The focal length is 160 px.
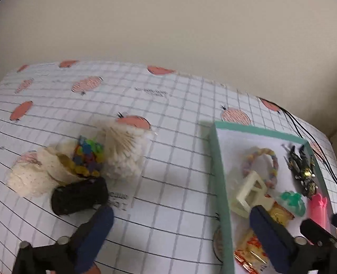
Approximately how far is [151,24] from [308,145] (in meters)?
0.469

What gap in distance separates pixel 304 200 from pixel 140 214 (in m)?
0.273

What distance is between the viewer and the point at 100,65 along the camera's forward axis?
1.239 ft

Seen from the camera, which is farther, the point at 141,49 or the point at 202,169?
the point at 141,49

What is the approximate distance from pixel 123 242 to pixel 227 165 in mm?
170

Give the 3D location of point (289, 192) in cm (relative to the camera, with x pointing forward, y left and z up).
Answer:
(19.9, -19.9, -8.4)

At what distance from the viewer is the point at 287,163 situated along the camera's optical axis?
0.238 metres

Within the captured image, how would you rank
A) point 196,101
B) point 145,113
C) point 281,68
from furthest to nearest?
1. point 281,68
2. point 196,101
3. point 145,113

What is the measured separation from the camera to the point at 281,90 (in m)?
0.379

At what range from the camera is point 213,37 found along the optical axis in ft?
1.128

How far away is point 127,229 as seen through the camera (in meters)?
0.153

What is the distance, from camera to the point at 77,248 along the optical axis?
0.055 m

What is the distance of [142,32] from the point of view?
1.207 ft

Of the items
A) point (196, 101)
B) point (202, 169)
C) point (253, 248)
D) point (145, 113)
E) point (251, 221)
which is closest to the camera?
point (251, 221)

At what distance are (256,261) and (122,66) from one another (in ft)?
1.503

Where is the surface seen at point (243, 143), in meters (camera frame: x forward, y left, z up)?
(0.250, -0.124, -0.007)

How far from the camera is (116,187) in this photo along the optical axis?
183 millimetres

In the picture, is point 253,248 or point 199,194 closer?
point 253,248

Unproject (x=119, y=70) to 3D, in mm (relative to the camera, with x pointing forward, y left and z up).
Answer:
(363, 121, 167)

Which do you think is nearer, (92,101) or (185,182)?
(185,182)

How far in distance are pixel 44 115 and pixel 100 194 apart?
22.7 cm

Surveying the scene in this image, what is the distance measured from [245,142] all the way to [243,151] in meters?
0.021

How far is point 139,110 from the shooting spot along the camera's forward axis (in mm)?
274
